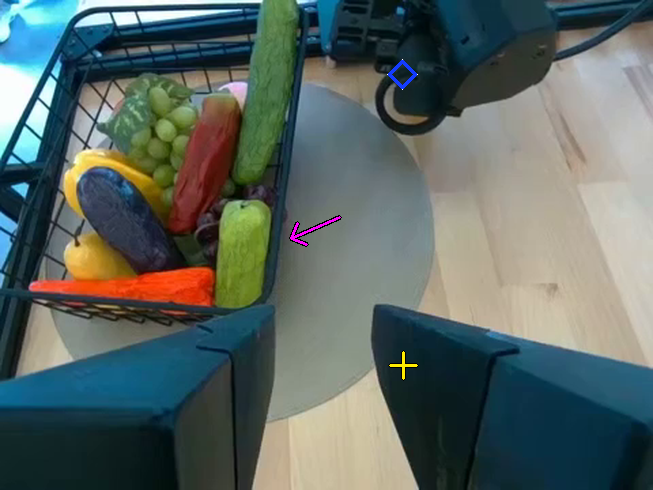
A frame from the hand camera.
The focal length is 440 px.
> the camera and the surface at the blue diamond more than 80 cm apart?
No
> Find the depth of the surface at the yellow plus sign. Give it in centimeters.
About 9 cm from the camera.
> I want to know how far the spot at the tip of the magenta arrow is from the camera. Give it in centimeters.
It's about 43 cm away.
